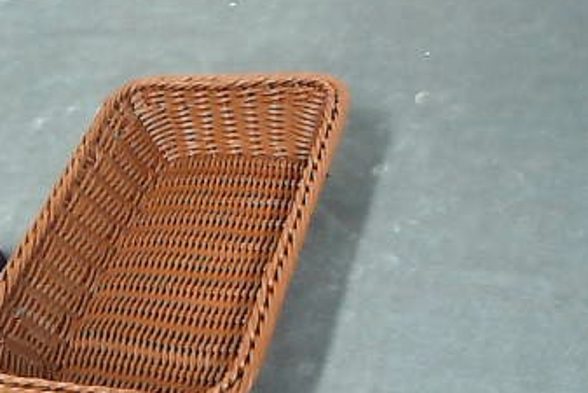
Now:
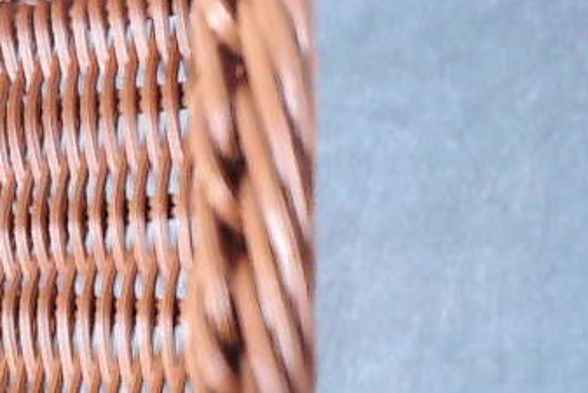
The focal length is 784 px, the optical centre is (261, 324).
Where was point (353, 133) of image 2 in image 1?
[465, 297]
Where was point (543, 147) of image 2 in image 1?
out of view
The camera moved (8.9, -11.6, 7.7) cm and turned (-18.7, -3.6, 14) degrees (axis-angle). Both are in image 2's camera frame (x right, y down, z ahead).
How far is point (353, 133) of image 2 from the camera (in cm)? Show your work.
Same point in image 1: (465, 297)
Lens distortion: small
Without the rotation = (465, 297) rotated by (18.7, 3.6, -14) degrees = (490, -34)
Disparity in y = -34 - 133 = -167 px
Pixels from centre = -34 - 324 = -358 px
Depth = (focal length * move down - pixels from centre * move ahead) / disparity = (784 * (-11.6) - (-358) * 7.7) / (-167) = (-9094.4 - (-2756.6)) / (-167) = -6337.8 / (-167) = 38.0 cm
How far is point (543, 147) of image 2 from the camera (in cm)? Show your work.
Same point in image 1: out of view, so can't triangulate
Depth by eye ≈ 34.3 cm
